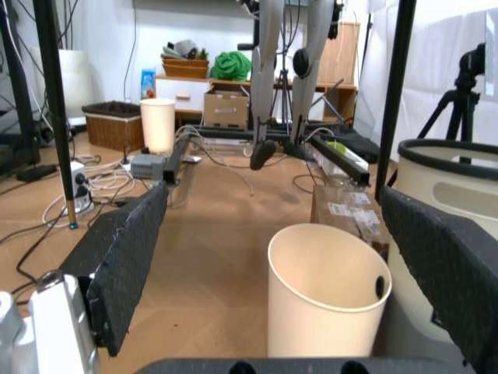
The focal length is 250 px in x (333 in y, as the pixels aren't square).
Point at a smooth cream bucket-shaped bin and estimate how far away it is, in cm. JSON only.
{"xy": [158, 111], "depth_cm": 172.5}
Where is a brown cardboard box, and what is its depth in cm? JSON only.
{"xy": [226, 107], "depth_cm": 205.2}
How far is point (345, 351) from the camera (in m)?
0.407
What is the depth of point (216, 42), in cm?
242.0
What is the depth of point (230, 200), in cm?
132.6
